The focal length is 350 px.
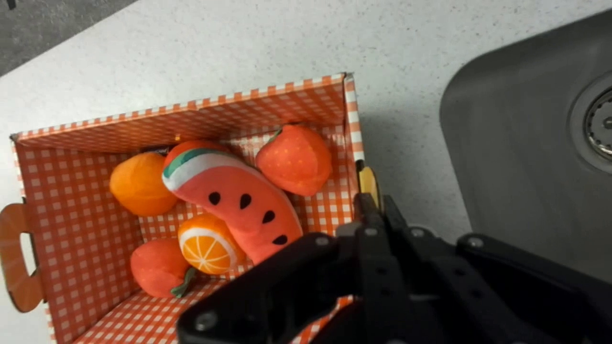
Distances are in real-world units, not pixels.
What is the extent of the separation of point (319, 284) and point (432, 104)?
19.7cm

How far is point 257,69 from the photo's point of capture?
0.304 meters

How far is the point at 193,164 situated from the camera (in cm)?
22.7

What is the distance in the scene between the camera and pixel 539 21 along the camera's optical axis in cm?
24.1

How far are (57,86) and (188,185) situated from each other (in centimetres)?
25.4

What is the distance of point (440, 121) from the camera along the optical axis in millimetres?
270

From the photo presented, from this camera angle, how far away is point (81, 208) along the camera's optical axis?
29.2 centimetres

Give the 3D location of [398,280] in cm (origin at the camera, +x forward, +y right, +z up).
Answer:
(9.4, 2.4, -2.9)

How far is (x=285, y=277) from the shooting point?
0.101 meters

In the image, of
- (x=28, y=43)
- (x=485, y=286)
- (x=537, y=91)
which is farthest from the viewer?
(x=28, y=43)

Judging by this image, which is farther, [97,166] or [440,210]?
[97,166]

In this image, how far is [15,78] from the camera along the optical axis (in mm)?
379

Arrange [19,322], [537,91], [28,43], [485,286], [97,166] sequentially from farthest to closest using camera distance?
[28,43]
[19,322]
[97,166]
[537,91]
[485,286]

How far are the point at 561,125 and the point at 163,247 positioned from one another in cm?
32.4

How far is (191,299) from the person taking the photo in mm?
310

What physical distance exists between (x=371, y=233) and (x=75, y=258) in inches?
10.46

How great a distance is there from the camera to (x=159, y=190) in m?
0.293

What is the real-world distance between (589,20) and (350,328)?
26.9 cm

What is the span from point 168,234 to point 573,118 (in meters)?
0.345

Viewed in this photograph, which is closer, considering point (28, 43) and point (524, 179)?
point (524, 179)

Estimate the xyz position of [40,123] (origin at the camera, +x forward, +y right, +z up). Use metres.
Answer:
(0.383, -0.291, 0.054)

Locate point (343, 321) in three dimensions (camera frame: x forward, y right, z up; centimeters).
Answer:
(8.8, 0.9, -3.8)

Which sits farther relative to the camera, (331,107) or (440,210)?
(440,210)
